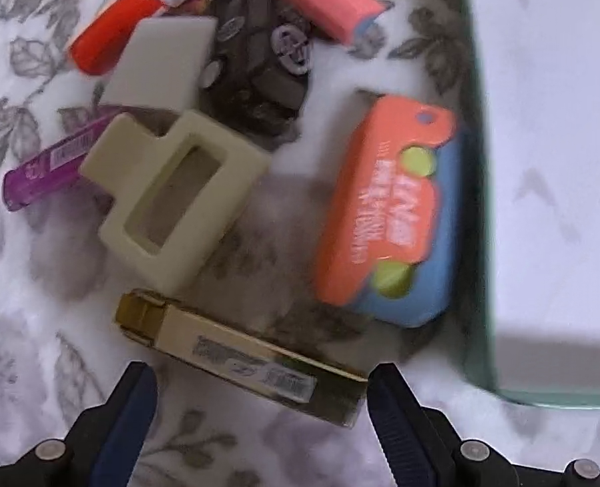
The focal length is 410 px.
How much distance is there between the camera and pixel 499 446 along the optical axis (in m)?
0.115

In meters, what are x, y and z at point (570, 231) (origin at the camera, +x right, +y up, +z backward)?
(0.098, 0.005, -0.125)

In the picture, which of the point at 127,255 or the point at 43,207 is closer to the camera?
the point at 127,255

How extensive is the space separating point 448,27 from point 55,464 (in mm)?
197

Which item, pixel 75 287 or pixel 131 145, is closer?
pixel 131 145

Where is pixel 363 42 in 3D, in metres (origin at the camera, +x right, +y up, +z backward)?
(0.027, 0.082, -0.152)

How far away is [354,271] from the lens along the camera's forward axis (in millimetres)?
114

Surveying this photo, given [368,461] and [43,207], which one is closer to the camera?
[368,461]

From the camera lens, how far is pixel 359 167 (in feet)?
0.393

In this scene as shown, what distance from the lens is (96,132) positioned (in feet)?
0.423

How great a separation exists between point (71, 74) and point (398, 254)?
0.573 ft

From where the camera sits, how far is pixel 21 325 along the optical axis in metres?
0.145

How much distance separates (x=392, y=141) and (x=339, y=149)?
0.090 feet

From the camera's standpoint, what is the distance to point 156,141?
0.120m

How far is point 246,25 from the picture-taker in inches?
4.87

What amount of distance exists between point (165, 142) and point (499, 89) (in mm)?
124

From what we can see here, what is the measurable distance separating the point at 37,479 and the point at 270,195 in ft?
0.370

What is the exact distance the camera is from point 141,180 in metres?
0.119

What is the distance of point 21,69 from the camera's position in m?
0.178

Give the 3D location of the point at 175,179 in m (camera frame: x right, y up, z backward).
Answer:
(-0.038, 0.020, -0.123)

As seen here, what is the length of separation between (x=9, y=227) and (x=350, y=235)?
0.154m
